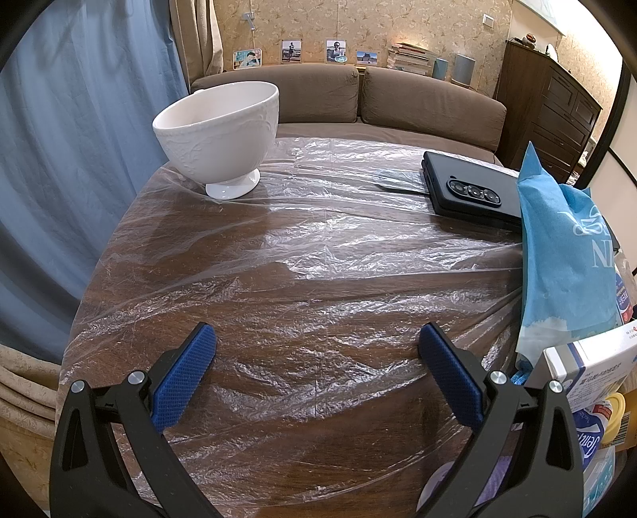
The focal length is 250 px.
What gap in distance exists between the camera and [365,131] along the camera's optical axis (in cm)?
109.7

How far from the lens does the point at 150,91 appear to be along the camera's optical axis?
67.0 cm

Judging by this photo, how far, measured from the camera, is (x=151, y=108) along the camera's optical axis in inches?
28.17

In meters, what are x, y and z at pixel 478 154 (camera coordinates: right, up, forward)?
(0.932, 0.604, 1.073)

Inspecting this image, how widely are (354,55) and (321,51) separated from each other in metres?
0.190

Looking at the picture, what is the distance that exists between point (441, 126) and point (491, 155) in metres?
0.382

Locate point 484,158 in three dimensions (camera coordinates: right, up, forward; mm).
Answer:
(958, 574, 1054)

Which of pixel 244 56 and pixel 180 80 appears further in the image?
pixel 244 56

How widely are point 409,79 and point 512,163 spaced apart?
2.702 ft

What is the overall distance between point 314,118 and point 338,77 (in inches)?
10.44

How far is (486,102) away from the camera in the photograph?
2.998 ft

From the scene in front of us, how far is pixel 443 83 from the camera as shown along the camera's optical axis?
3.036 feet

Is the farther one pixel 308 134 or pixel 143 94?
pixel 308 134

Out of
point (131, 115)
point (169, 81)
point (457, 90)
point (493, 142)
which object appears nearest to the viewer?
point (131, 115)

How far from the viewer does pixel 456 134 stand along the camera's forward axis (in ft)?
3.588

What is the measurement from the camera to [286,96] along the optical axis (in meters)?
1.035

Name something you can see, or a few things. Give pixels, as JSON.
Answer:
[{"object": "round table", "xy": [279, 255]}, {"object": "white footed bowl", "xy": [217, 134]}, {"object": "black phone", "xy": [470, 195]}, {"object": "blue torn wrapper", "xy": [565, 255]}]

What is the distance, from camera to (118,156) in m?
0.592
